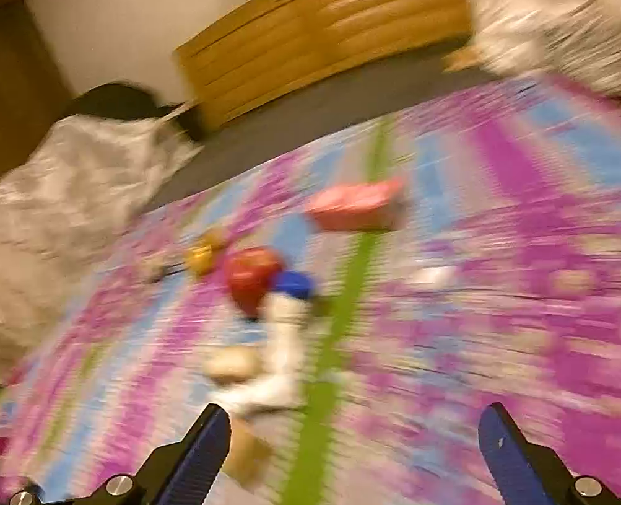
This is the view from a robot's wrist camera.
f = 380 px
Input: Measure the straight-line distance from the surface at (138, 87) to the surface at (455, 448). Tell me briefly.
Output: About 240.2 centimetres apart.
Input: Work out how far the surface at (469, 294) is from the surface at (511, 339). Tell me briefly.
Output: Roughly 6.3 centimetres.
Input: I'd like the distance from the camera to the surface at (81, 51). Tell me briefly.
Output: It's about 189.5 centimetres away.
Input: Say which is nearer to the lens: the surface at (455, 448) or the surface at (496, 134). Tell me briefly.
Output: The nearer one is the surface at (455, 448).
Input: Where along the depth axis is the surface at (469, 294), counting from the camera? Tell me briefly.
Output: The surface at (469, 294) sits about 29.3 centimetres away.
